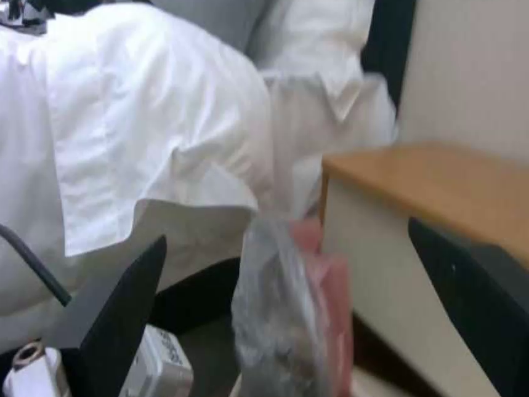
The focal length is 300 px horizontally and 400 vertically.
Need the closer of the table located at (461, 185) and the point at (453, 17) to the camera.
The table located at (461, 185) is closer.
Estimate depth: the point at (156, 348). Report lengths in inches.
Looks like 7.7 in.
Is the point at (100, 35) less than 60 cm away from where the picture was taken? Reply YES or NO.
YES
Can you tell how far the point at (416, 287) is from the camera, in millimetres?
The depth is 374 mm.
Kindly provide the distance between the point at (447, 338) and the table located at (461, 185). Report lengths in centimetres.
Approximately 15.9 cm.
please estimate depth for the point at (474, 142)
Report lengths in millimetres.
612 mm or so.
